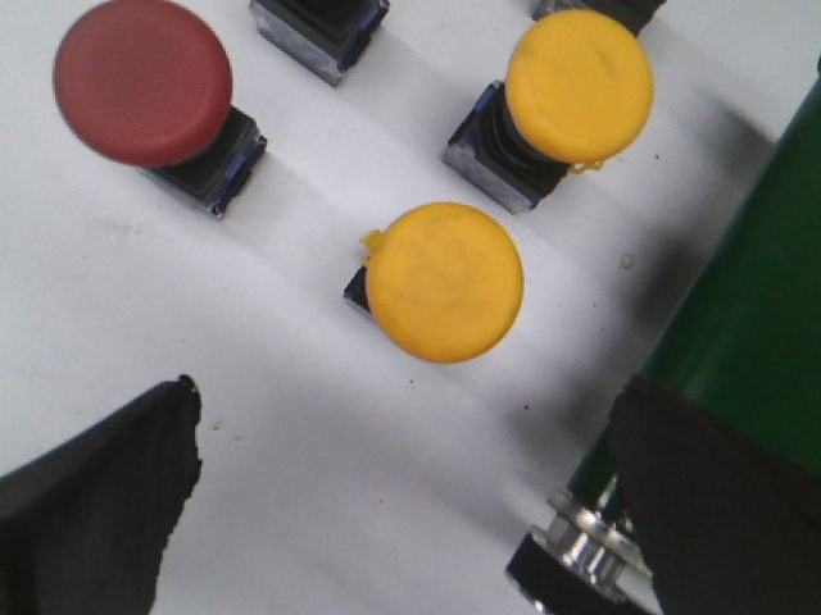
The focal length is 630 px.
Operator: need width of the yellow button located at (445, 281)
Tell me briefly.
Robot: Roughly 3.8 cm.
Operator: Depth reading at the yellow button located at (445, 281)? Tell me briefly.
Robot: 15.1 cm, roughly.
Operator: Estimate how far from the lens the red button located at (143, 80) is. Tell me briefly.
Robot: Around 14.1 cm.
